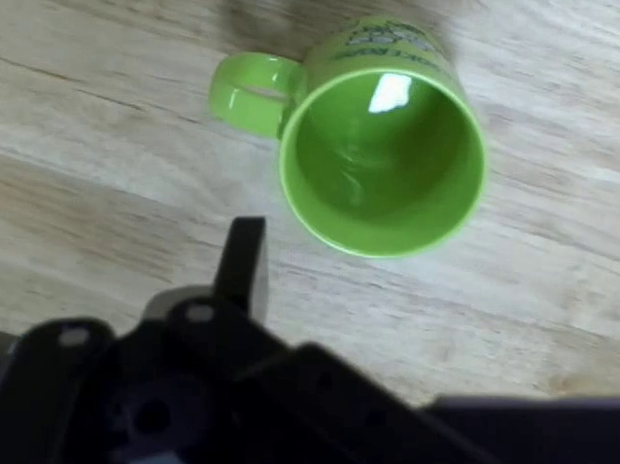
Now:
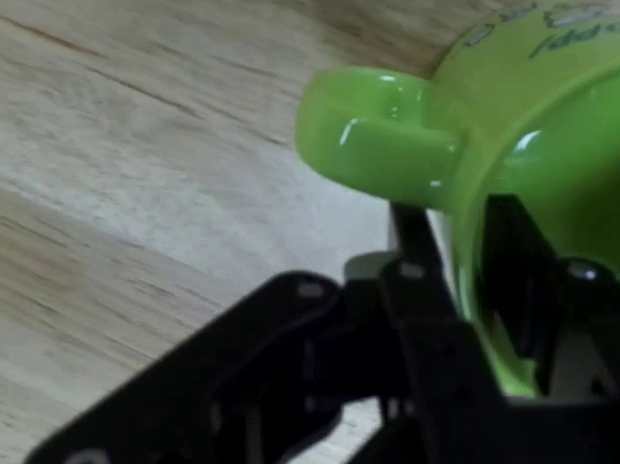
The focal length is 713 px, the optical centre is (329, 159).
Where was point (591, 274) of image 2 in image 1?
on the gripper
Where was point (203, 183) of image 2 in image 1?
[154, 150]
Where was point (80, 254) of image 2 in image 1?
[88, 200]
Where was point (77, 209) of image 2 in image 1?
[82, 173]
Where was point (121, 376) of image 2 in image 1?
[125, 271]
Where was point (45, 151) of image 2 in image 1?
[58, 141]
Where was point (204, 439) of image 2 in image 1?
on the gripper
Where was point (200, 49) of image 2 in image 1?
[139, 71]
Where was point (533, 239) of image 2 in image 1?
on the gripper
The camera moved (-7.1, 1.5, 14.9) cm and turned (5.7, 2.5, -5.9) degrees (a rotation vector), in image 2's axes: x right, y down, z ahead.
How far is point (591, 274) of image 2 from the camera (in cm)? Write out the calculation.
Match in image 1: it moves with the camera, so can't triangulate
Depth by eye: about 12.7 cm
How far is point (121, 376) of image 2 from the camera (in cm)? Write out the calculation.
Match in image 1: (125, 271)
Lens distortion: small
Without the rotation = (125, 271) rotated by (-5.7, -2.5, 5.9) degrees = (72, 323)
Disparity in y = 323 - 376 = -53 px
Pixels from centre = 323 - 159 = 164 px
Depth = (focal length * move down - pixels from centre * move ahead) / disparity = (713 * 1.5 - 164 * 14.9) / (-53) = (1069.5 - 2443.6) / (-53) = -1374.1 / (-53) = 25.9 cm
